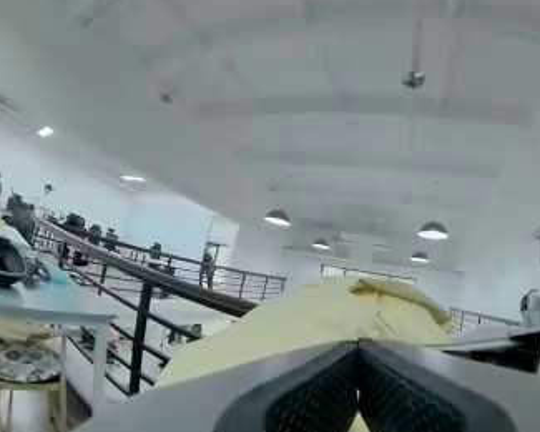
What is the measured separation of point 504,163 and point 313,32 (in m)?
3.629

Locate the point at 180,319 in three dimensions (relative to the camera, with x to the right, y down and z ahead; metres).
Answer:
(-1.898, 2.053, 5.066)

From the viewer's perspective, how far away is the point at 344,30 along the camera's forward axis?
7.433 ft

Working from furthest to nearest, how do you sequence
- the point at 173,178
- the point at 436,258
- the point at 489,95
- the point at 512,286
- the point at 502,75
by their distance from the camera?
the point at 436,258 > the point at 173,178 > the point at 512,286 > the point at 489,95 > the point at 502,75

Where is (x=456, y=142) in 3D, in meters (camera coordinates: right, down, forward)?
(2.764, -1.207, 3.050)

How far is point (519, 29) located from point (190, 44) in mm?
3794

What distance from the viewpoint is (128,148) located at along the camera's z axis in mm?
3948

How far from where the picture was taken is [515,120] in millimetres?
2181

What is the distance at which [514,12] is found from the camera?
1157mm

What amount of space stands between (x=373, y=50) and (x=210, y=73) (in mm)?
2354

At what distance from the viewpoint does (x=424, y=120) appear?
2.993 meters

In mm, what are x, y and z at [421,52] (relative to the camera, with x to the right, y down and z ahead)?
(1515, -1860, 2129)

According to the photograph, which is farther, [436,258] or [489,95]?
[436,258]

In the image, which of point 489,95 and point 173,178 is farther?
point 173,178

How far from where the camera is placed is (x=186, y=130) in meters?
4.641

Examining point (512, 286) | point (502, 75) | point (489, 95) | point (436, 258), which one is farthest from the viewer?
point (436, 258)

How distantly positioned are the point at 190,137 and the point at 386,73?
3546 millimetres

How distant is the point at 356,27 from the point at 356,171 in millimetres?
3069

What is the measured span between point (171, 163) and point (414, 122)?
13.420ft

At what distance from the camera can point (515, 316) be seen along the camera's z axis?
238.5cm

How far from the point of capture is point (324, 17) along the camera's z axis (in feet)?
7.274

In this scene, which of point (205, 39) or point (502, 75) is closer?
point (502, 75)

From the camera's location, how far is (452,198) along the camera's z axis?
440.9cm
